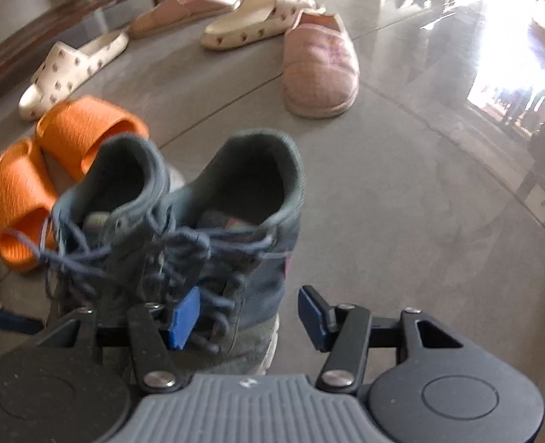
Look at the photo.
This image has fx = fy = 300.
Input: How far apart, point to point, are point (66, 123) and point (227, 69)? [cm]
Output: approx 24.5 cm
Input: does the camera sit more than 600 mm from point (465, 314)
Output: no
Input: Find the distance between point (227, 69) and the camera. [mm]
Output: Approximately 412 mm.
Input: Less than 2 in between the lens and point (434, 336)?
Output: no
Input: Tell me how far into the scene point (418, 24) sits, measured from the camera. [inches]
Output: 20.7 in.
